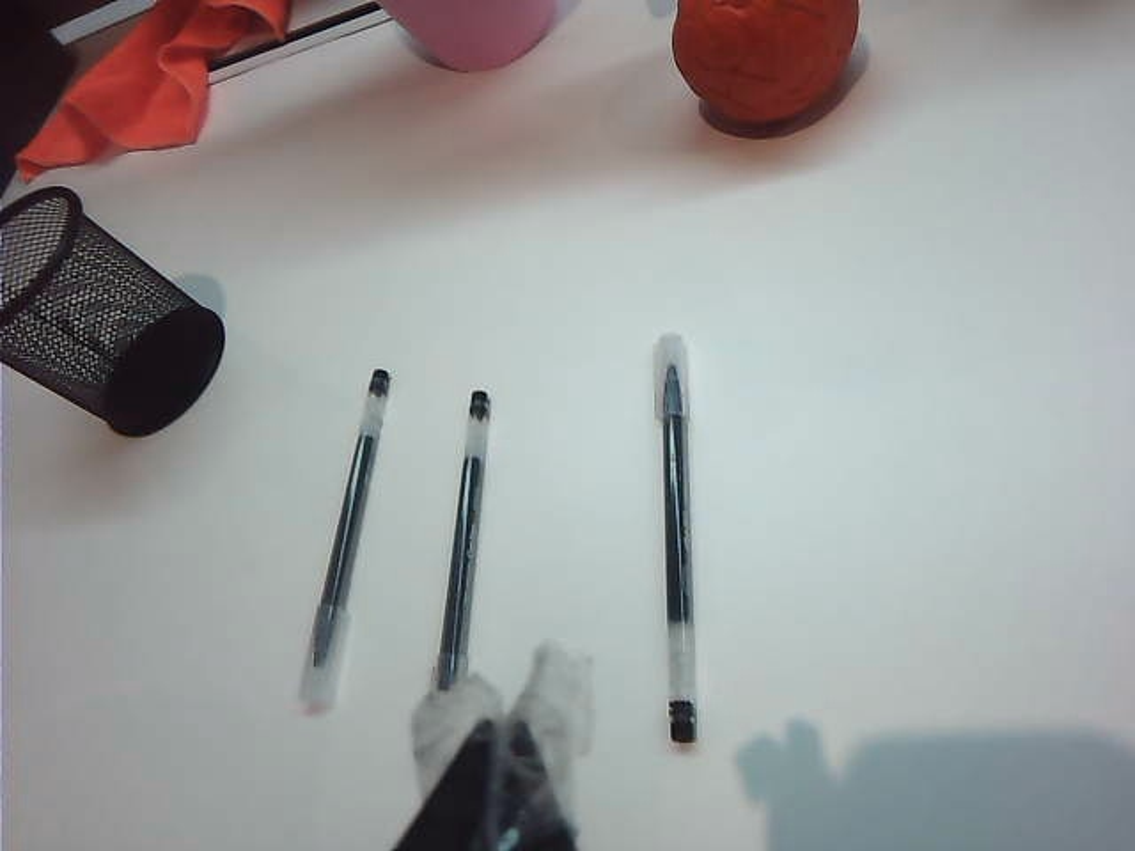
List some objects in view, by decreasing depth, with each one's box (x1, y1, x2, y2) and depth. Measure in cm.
1. orange cloth: [16, 0, 291, 181]; 61.4 cm
2. black mesh pen holder: [0, 188, 223, 436]; 38.6 cm
3. black pen: [656, 335, 697, 743]; 32.0 cm
4. red ball: [672, 0, 858, 124]; 31.5 cm
5. black pen: [300, 369, 390, 709]; 31.1 cm
6. black pen: [434, 390, 489, 690]; 29.2 cm

